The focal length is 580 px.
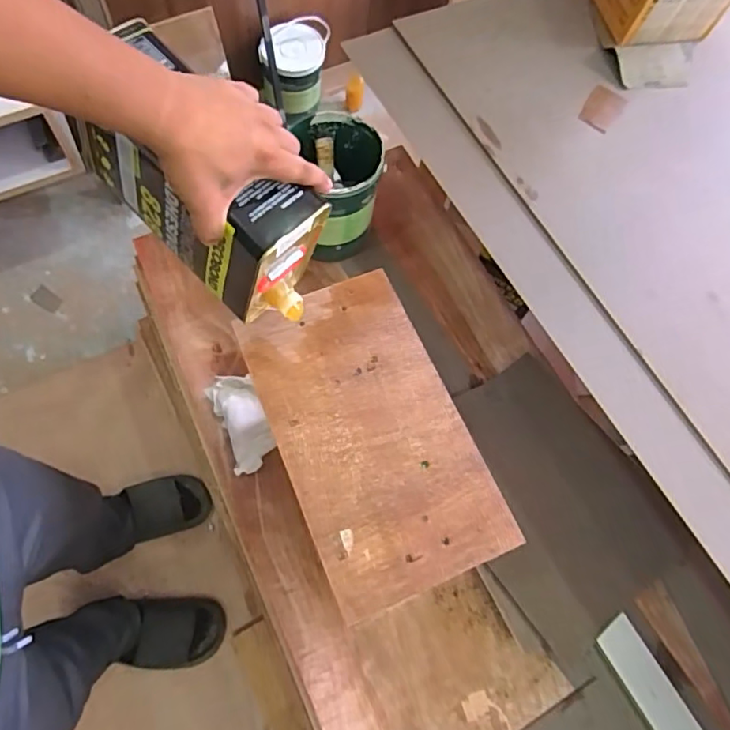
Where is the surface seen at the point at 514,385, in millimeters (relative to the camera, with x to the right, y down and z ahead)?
(243, 28, 982)

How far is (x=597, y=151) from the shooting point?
35.25 inches

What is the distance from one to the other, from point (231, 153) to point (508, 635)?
78.6 cm

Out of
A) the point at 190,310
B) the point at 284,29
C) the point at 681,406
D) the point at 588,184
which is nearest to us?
the point at 681,406

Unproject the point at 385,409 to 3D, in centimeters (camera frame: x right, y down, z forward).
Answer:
(1.9, 4.5, 65.0)

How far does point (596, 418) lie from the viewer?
0.932 meters

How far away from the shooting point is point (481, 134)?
2.906ft

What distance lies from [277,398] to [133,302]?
0.894m

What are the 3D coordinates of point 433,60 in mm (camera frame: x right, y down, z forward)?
(108, -501, 912)

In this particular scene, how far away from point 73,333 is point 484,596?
106.4 centimetres

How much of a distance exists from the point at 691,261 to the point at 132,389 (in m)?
1.110

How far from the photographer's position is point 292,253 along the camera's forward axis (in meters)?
0.528

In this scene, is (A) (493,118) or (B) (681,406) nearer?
(B) (681,406)

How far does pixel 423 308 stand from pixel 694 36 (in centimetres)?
63.8

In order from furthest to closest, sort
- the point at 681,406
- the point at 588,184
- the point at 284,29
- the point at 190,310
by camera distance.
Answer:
the point at 284,29 > the point at 190,310 > the point at 588,184 > the point at 681,406

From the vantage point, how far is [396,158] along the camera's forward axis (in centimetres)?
118.2

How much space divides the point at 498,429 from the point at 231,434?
0.432m

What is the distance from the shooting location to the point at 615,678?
87.3cm

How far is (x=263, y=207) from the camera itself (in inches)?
18.27

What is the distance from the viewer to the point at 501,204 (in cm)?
84.9

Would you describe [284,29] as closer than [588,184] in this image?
No

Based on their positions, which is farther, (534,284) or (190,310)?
(190,310)

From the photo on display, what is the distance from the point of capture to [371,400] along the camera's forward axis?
652 millimetres
